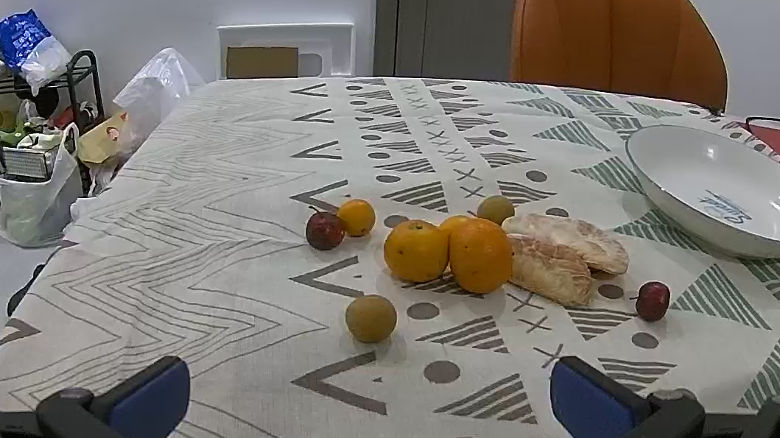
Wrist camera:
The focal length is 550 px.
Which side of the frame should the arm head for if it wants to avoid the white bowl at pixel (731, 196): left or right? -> Left
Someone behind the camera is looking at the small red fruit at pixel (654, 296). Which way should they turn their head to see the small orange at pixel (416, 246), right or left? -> Left
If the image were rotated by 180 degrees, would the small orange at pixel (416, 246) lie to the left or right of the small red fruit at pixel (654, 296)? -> Right
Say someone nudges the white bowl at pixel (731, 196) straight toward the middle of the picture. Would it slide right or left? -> Left
